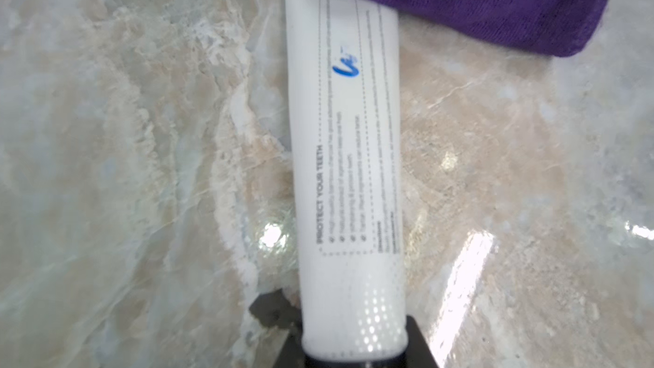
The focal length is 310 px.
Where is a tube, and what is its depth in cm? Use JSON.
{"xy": [341, 30], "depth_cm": 11.6}
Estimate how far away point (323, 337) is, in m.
0.076
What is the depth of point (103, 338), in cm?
9.4
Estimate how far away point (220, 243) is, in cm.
10.3
